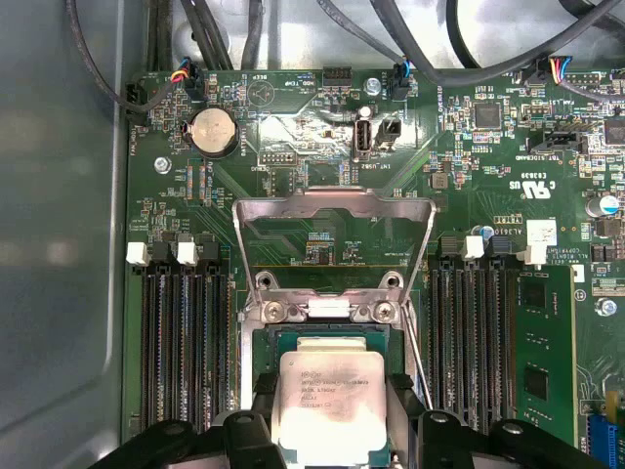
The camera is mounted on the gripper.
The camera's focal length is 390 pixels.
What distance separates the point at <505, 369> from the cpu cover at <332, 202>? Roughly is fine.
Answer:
Going straight from the point at <505, 369> to the cpu cover at <332, 202> covers 111mm.
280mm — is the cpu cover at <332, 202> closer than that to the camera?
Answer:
Yes
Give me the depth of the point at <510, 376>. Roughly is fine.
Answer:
The z-distance from the camera to the point at <510, 376> is 161mm.
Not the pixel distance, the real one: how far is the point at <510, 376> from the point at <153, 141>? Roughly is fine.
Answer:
From the point at <510, 376> to the point at <153, 141> it is 186mm.
